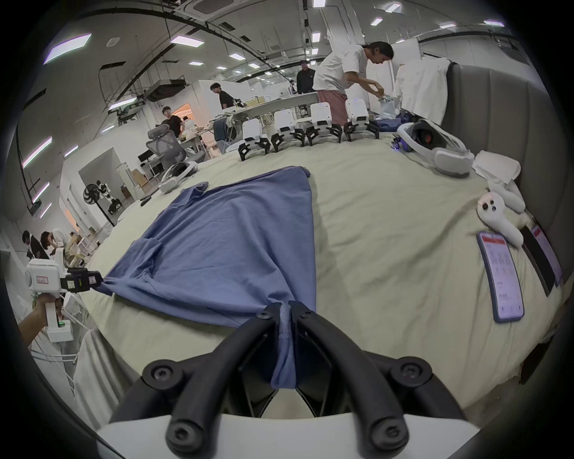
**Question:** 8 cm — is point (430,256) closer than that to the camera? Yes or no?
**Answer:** No.

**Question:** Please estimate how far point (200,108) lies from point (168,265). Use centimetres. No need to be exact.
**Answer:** 780

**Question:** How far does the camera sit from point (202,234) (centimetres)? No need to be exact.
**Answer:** 34

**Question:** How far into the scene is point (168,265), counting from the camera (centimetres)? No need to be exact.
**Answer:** 28

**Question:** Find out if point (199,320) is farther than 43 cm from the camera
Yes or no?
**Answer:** No.

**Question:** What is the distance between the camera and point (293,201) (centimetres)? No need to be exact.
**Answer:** 34

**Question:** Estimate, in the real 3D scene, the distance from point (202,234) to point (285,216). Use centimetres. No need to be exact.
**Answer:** 19

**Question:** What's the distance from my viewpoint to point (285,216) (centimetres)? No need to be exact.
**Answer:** 30

